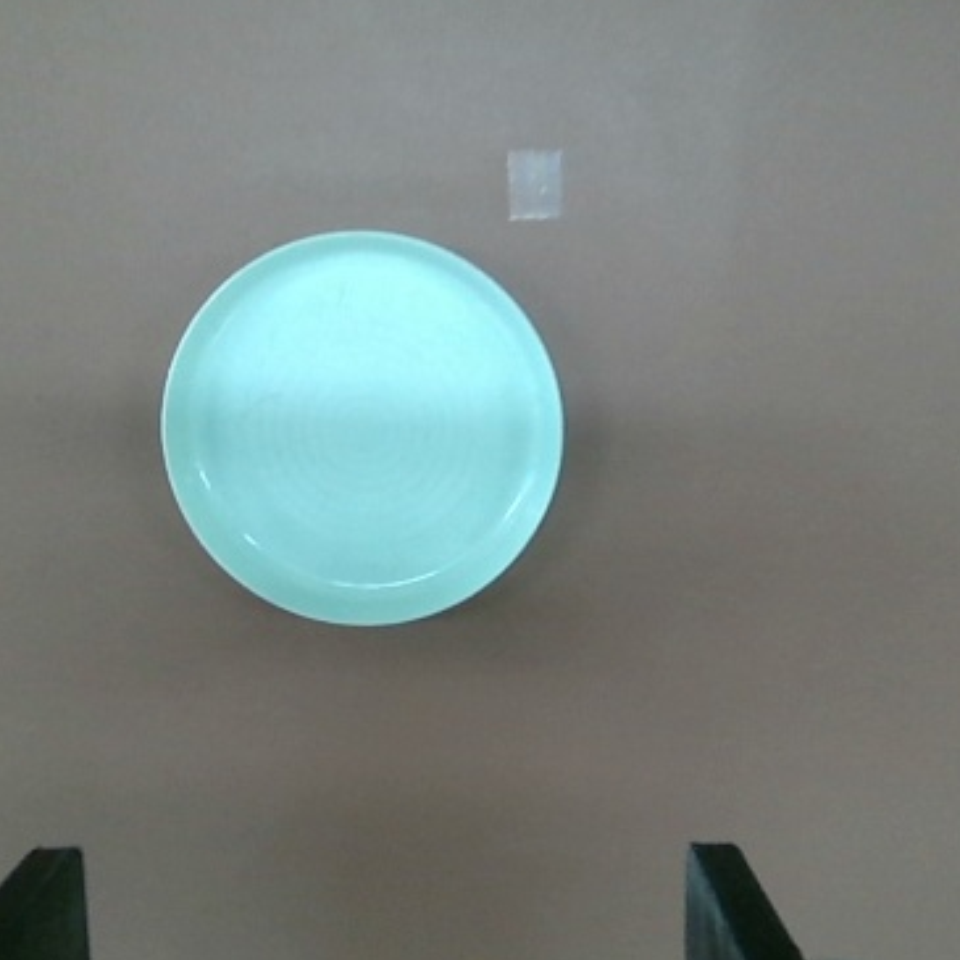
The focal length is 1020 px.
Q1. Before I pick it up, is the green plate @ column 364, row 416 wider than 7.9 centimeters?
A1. yep

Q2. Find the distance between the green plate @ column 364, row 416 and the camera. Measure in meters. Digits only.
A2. 0.481

